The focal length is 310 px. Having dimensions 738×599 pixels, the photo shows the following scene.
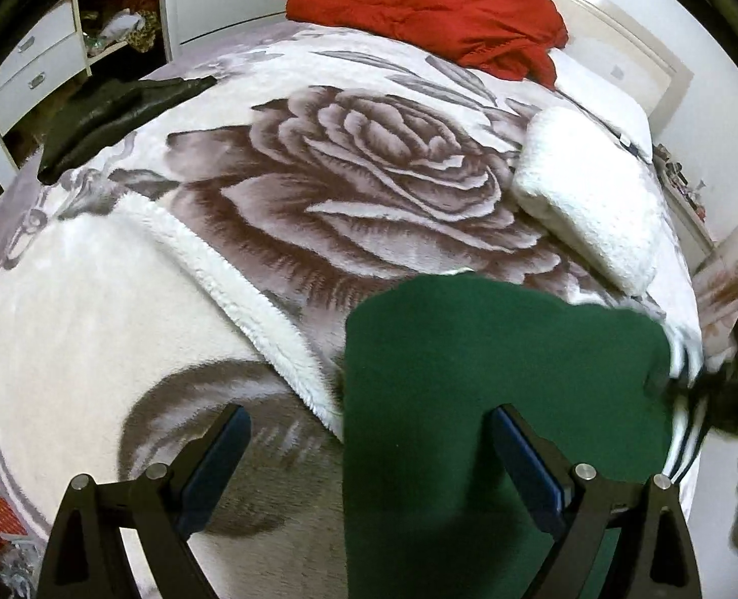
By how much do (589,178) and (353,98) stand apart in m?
0.336

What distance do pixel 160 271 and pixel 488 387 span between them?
9.62 inches

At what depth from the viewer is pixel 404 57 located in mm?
530

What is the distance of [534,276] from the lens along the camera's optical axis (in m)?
0.299

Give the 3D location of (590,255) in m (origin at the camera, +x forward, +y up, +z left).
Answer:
(0.304, 0.057, -0.265)

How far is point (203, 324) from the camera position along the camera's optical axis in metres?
0.204

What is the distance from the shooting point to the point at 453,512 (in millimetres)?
94

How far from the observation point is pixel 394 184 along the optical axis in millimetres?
311

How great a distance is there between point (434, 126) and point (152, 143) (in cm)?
38.0

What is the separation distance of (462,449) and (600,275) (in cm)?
34.6

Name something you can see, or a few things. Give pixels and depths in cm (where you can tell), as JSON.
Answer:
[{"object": "black garment", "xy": [108, 116]}, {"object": "red quilt", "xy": [431, 19]}, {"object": "folded white fleece", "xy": [589, 197], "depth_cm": 28.8}, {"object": "dark green garment", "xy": [467, 379], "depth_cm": 12.0}]

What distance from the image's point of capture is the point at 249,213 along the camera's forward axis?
0.835ft

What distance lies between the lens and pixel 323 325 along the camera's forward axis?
0.742 feet

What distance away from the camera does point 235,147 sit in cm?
29.5

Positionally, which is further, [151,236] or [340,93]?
[340,93]

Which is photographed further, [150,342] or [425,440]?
[150,342]

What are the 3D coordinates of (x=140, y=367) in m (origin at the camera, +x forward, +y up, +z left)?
(0.178, -0.046, 0.165)

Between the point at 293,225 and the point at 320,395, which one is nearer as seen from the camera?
the point at 320,395
